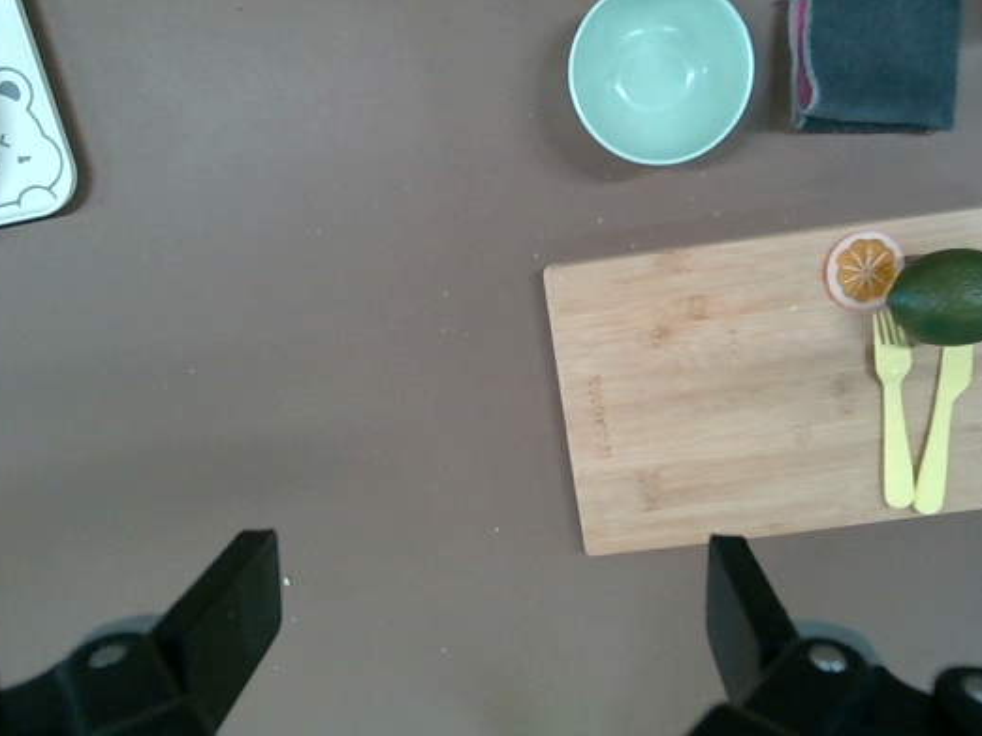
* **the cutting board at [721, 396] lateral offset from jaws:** 5.8 in to the right
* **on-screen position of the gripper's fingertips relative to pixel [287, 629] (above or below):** above
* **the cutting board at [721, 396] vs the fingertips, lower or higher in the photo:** higher
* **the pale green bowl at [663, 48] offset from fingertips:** 3.7 in to the right, 7.3 in up, 14.3 in forward
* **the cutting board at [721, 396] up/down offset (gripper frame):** 2.7 in down
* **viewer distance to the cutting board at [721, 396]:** 21.9 in
